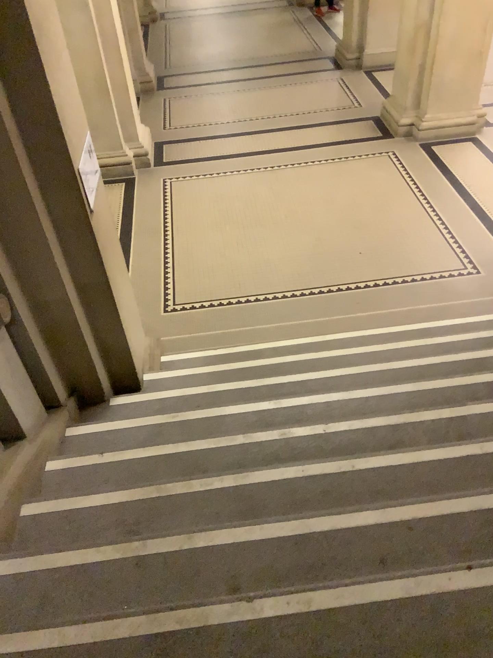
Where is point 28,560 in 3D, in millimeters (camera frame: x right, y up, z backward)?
(-746, -818, -1864)

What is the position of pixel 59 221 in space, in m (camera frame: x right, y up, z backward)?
(-0.90, 0.49, -2.61)

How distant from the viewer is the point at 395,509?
1.97 m

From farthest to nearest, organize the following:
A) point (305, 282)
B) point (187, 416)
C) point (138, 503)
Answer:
point (305, 282) > point (187, 416) > point (138, 503)

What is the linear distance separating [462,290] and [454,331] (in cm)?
79

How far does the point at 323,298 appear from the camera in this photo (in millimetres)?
4578

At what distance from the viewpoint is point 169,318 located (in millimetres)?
4520

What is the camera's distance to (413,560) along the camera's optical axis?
1761mm

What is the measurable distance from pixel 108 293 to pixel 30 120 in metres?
1.05

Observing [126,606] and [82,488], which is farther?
[82,488]

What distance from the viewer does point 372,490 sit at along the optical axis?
2.14 metres

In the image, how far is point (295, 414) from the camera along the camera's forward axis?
2.85m

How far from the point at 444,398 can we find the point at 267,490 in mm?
1169

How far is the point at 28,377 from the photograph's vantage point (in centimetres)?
267

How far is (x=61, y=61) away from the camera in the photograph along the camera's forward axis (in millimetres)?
2279

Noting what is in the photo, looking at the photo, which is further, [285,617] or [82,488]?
[82,488]

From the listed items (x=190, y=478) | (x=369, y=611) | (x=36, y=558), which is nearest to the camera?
(x=369, y=611)

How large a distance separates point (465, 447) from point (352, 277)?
101 inches

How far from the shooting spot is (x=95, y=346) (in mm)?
3068

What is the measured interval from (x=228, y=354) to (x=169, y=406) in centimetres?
86

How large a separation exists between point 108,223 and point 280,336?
1.69 meters

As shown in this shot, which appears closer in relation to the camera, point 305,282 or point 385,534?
point 385,534

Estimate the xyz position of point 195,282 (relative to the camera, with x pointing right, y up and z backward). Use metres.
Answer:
(-0.45, 0.35, -4.82)
